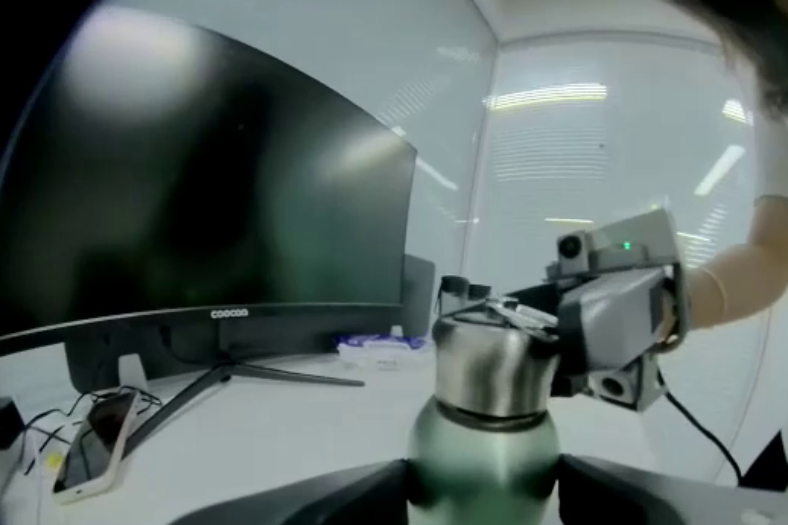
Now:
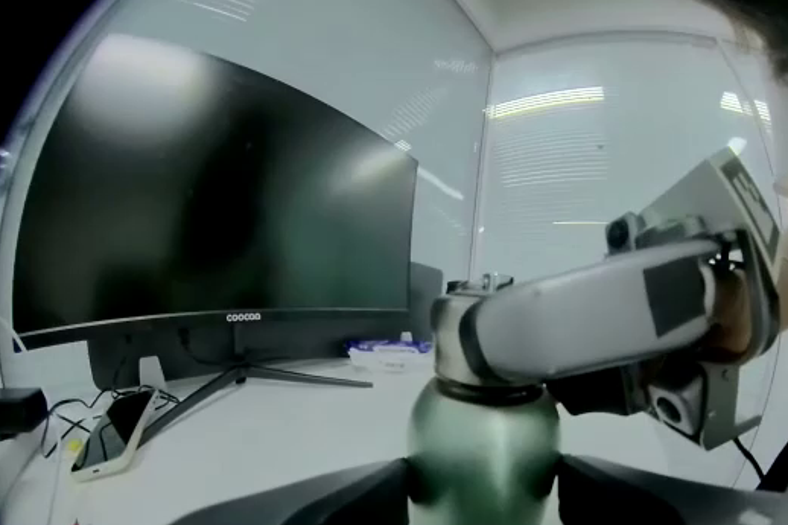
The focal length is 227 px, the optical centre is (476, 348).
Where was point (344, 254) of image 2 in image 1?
[337, 245]
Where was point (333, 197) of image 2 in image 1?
[328, 183]
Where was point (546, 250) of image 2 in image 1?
[541, 247]
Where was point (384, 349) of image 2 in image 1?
[374, 344]
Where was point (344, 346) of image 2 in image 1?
[333, 340]
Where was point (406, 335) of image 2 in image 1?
[397, 329]
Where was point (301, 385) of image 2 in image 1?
[290, 384]
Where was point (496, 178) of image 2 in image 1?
[493, 171]
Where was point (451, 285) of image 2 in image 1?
[444, 280]
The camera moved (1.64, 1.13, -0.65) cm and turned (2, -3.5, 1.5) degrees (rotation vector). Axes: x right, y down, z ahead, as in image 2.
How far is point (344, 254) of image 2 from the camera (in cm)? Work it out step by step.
Same point in image 1: (337, 245)
Lens distortion: too large to triangulate
Depth by eye ≈ 32.8 cm
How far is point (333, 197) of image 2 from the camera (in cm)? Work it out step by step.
Same point in image 1: (328, 183)
Lens distortion: too large to triangulate
Depth by eye ≈ 28.6 cm
